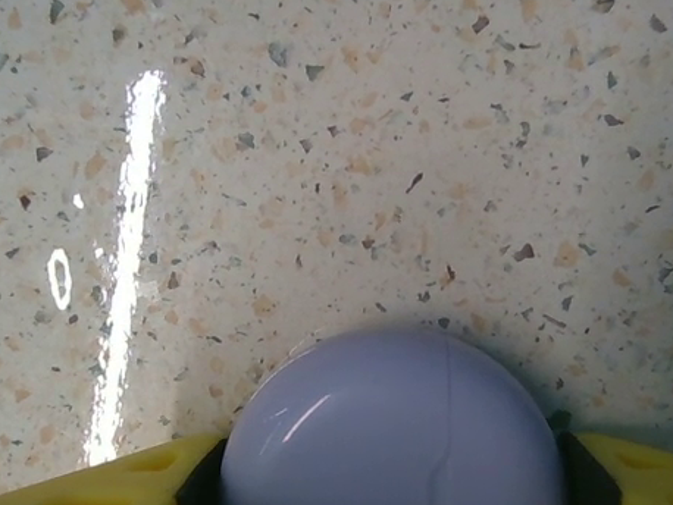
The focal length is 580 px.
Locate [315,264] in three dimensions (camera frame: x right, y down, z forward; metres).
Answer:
(-0.003, 0.002, 0.094)

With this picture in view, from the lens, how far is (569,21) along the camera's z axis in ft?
0.285

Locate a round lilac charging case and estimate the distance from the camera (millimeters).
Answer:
[391, 470], 74 millimeters

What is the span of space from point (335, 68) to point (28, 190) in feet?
0.178

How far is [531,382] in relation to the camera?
9.1 cm

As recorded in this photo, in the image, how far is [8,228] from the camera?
9.9 centimetres

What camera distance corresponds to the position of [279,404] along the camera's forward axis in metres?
0.078

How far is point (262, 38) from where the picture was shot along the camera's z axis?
3.65 inches

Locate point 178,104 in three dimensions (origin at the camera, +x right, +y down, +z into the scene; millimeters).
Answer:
(-25, -24, 95)

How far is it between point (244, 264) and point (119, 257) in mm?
21

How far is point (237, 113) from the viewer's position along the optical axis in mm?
94

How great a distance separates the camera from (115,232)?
0.318ft

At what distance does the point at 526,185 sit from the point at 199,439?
0.064 meters

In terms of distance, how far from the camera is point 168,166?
9.5 cm

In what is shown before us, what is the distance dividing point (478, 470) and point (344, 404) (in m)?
0.020
